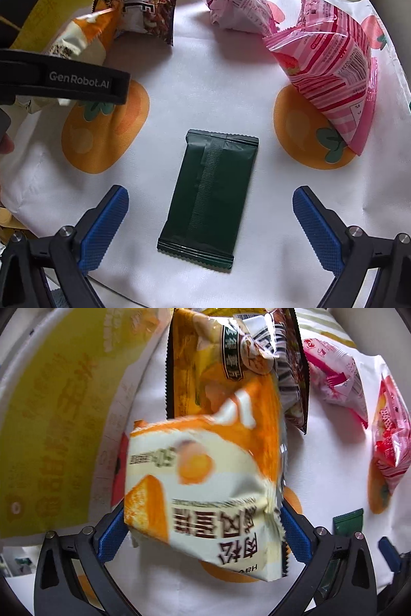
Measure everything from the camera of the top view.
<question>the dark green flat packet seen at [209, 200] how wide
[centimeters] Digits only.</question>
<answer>4.9</answer>
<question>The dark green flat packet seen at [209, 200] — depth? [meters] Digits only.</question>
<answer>0.131</answer>
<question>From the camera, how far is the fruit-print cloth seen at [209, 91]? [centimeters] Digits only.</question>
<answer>16.7</answer>
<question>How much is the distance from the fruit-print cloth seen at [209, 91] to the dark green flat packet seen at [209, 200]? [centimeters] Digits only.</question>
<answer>8.7</answer>
